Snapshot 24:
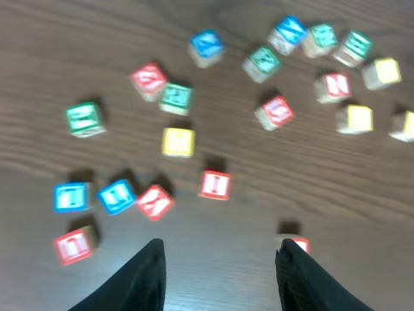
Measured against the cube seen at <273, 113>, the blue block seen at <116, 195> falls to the left in the image.
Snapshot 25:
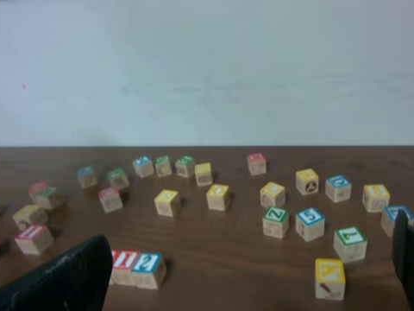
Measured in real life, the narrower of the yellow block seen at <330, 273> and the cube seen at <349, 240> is the yellow block.
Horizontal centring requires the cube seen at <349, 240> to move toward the left.
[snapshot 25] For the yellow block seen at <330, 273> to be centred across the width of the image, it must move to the left.
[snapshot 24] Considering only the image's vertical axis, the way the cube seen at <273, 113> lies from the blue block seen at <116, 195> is up.
